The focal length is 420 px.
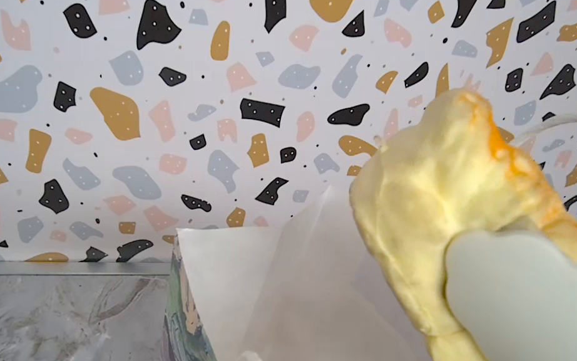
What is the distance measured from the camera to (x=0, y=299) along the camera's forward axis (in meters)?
0.438

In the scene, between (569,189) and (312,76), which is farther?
(569,189)

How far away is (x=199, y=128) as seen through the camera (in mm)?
498

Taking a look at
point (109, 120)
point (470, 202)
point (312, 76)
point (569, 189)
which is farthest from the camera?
point (569, 189)

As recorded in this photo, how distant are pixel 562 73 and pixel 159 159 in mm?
509

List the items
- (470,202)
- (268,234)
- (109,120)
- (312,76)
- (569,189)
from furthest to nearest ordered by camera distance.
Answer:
(569,189) > (312,76) > (109,120) > (268,234) > (470,202)

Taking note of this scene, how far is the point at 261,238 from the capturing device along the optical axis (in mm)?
232

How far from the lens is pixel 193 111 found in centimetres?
48.5

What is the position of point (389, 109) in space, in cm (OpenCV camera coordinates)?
(12.0, -7.4, 55.5)

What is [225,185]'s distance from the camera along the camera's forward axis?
54.5 centimetres

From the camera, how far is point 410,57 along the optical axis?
1.731 feet

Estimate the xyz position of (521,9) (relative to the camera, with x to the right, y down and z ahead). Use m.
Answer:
(0.252, -0.166, 0.537)

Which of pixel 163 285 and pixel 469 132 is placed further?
pixel 163 285

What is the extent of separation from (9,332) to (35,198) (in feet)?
0.491

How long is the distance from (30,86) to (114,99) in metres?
0.079

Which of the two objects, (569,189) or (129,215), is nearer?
(129,215)

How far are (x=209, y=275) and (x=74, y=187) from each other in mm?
349

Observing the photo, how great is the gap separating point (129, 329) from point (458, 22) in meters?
0.486

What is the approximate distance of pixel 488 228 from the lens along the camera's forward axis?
0.113 metres

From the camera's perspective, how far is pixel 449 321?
0.120 m

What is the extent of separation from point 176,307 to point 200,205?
378 mm

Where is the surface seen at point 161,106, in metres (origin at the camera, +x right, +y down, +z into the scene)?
(-0.141, -0.072, 0.472)

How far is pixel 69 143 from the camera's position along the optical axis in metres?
0.461
